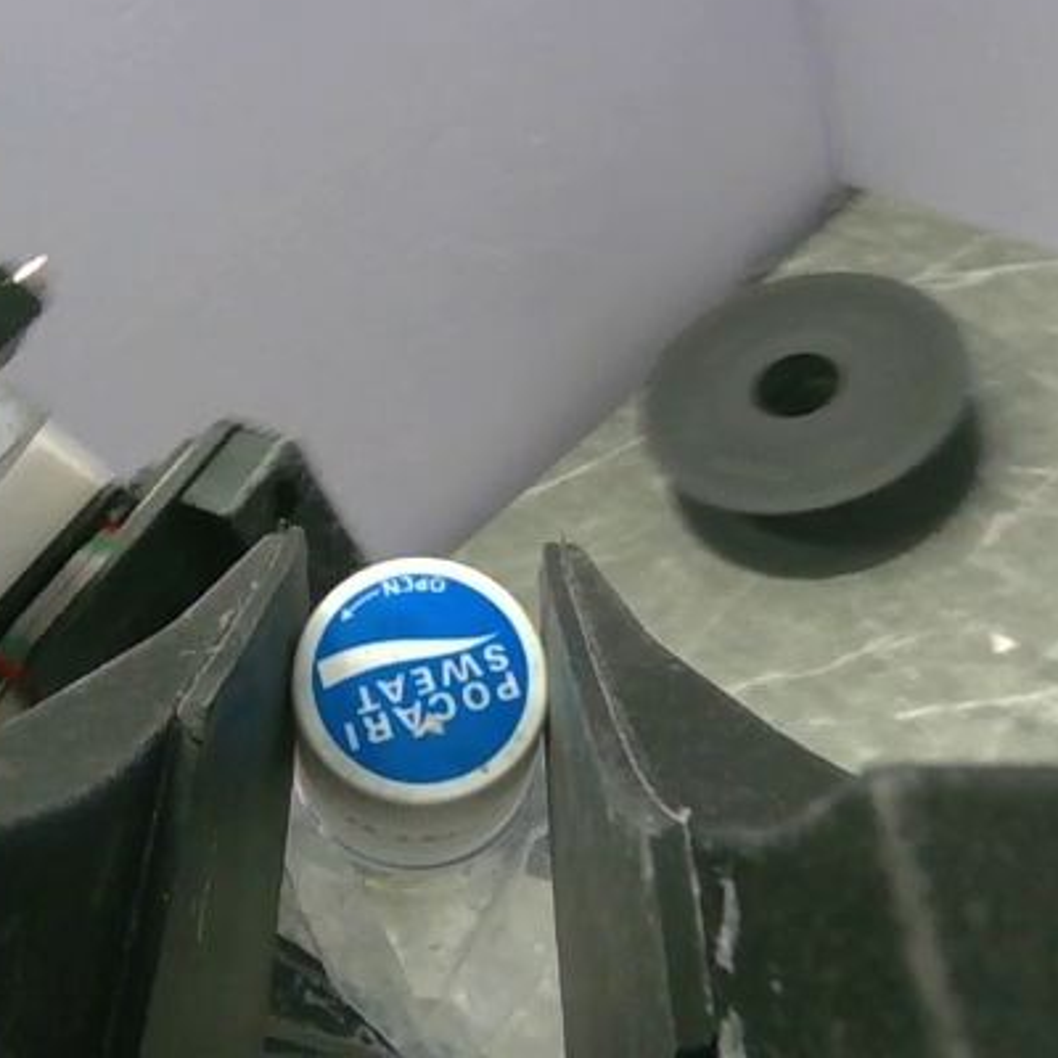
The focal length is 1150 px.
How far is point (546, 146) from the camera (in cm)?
76.1
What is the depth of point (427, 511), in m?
0.82
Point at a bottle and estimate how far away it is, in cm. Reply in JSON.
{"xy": [421, 681], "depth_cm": 12.0}
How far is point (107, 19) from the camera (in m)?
0.59
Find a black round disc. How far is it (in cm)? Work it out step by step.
Position in the image: (810, 382)
Endpoints: (647, 425), (966, 361)
Span in the image = √((966 − 647)² + (425 − 361)²) = 325 px
True span ≈ 19.0 cm
Distance = focal length × true span ÷ span in the image = 1150 × 19.0 ÷ 325 = 67.2 cm
